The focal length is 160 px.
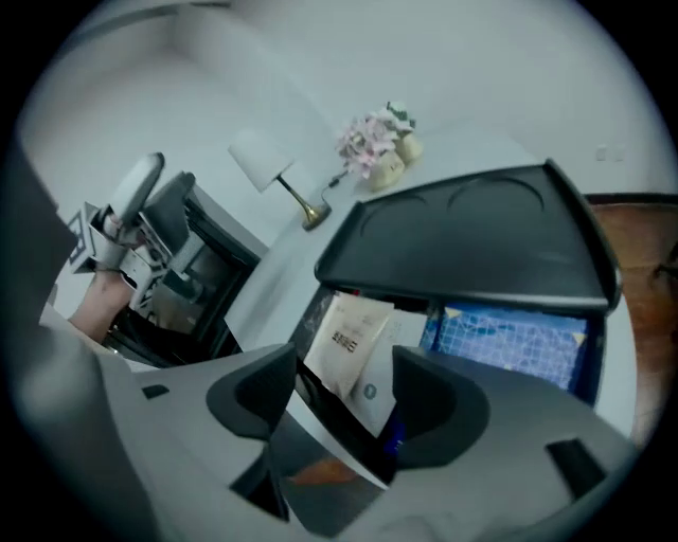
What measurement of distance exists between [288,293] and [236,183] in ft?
2.361

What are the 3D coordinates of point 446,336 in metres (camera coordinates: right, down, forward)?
(0.067, 0.043, 0.086)

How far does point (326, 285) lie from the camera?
182mm

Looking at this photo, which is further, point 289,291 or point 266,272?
point 266,272

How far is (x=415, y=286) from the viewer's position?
10.4 centimetres

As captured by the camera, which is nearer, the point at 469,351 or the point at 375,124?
the point at 469,351

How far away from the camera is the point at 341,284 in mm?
157

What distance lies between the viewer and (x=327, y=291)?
0.609ft

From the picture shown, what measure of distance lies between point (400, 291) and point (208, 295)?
5.665 feet

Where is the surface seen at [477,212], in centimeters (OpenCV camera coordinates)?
(11.2, -4.6, 10.3)

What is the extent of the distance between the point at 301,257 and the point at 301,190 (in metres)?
0.726

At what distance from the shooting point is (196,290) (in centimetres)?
117.2

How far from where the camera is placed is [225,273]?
1.323 m

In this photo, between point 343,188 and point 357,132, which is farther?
point 343,188

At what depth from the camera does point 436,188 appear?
150 millimetres

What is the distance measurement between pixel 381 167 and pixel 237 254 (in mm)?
959

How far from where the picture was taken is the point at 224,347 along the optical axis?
0.969 metres

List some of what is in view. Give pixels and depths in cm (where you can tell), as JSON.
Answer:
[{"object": "white packet", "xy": [373, 390], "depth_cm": 10.6}, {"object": "upright beige packet", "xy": [348, 337]}]
